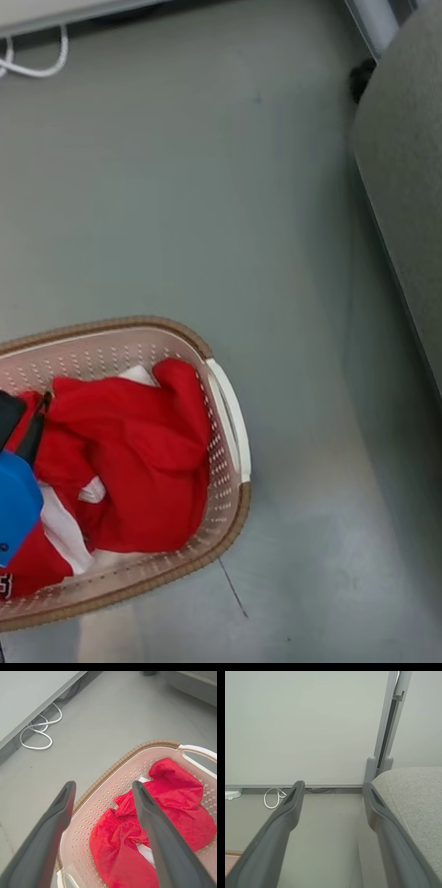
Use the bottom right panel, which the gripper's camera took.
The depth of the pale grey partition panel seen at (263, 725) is 0.57 meters.
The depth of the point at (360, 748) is 0.63 meters.
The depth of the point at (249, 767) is 0.68 meters.
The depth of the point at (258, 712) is 0.54 meters.
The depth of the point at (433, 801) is 0.26 meters.
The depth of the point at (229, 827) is 0.62 meters.
